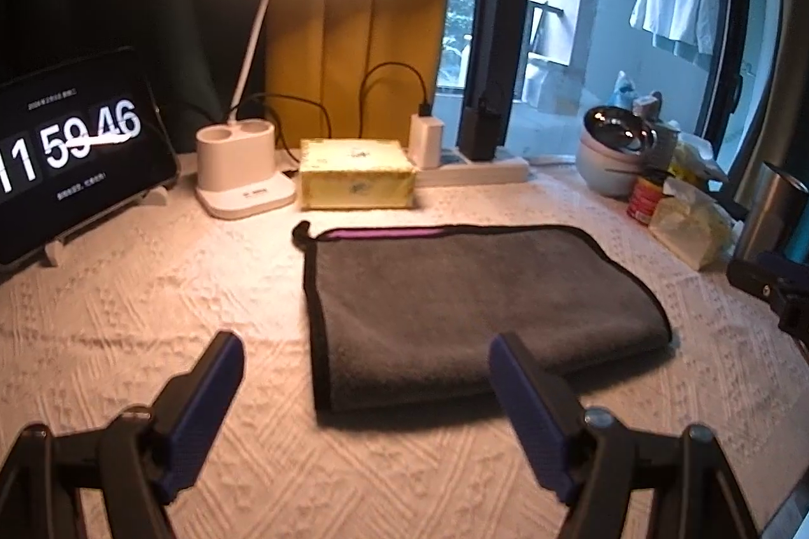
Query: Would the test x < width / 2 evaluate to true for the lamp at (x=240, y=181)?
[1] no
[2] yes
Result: 2
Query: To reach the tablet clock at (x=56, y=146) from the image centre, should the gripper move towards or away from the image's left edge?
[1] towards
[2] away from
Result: 1
